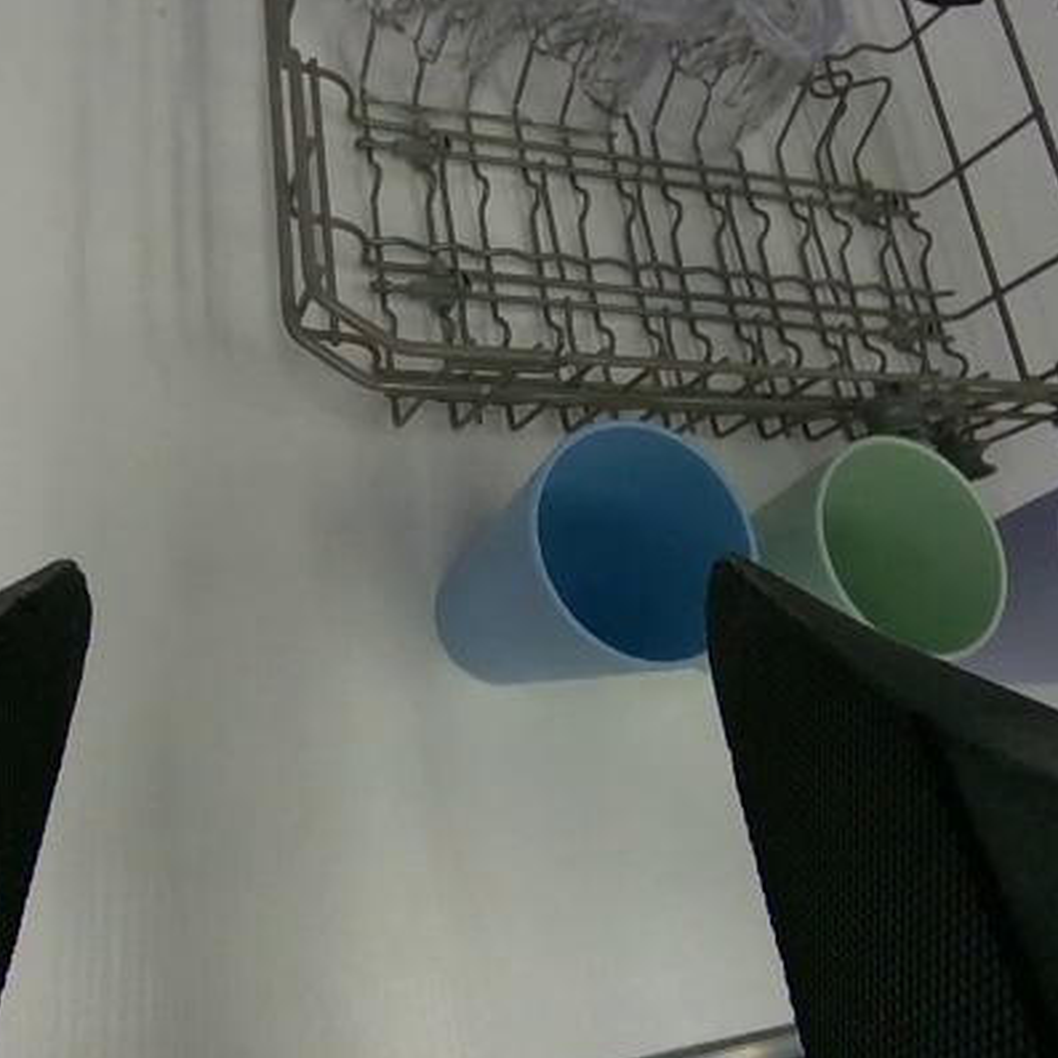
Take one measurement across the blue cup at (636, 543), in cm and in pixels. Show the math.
Physical size ≈ 11.6 cm
Edges: (512, 682), (712, 461)
Size in the image = √((712 - 512)² + (682 - 461)²) = 298 px
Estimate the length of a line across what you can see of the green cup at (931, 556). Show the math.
Physical size ≈ 9.1 cm
Edges: (796, 480), (1005, 597)
Size in the image = √((1005 - 796)² + (597 - 480)²) = 240 px
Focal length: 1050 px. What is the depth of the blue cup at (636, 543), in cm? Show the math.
Depth = focal length · physical size / size in the image = 1050 · 11.6 / 298 = 40.9 cm
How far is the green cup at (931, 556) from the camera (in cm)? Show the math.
Depth = focal length · physical size / size in the image = 1050 · 9.1 / 240 = 39.8 cm
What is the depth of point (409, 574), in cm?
45.7
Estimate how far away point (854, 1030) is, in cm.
10.0
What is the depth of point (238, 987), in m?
0.379
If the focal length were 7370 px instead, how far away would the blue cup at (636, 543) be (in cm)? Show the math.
Depth = focal length · physical size / size in the image = 7370 · 11.6 / 298 = 286.9 cm
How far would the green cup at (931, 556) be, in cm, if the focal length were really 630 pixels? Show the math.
Depth = focal length · physical size / size in the image = 630 · 9.1 / 240 = 23.9 cm
